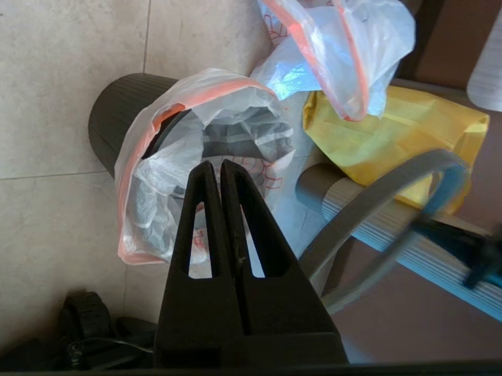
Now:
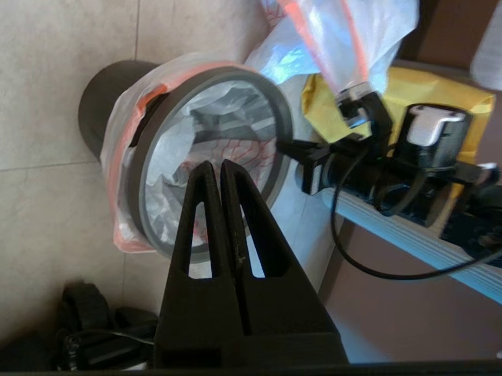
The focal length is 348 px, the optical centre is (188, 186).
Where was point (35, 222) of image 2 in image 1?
[40, 230]
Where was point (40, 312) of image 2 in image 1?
[41, 320]
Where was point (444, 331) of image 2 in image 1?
[443, 347]
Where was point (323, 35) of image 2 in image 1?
[324, 54]
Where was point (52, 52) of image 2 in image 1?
[64, 66]
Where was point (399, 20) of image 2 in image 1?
[397, 41]
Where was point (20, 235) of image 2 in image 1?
[25, 243]
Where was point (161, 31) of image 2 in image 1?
[169, 48]
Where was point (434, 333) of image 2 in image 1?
[433, 350]
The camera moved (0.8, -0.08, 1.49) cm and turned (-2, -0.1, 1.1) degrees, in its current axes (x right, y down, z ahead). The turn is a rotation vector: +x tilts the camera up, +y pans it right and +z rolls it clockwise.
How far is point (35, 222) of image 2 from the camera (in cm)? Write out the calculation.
Same point in image 1: (40, 230)
Lens distortion: small
Without the rotation = (40, 230) rotated by (2, 0.1, -1.1) degrees = (42, 220)
Parallax in x = 42 - 35 = 7 px, too small to triangulate
Estimated depth ≈ 63.9 cm
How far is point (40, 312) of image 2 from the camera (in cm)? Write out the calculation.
Same point in image 1: (41, 320)
Lens distortion: small
Without the rotation = (41, 320) rotated by (2, 0.1, -1.1) degrees = (46, 309)
Parallax in x = 46 - 40 = 6 px, too small to triangulate
Estimated depth ≈ 72.6 cm
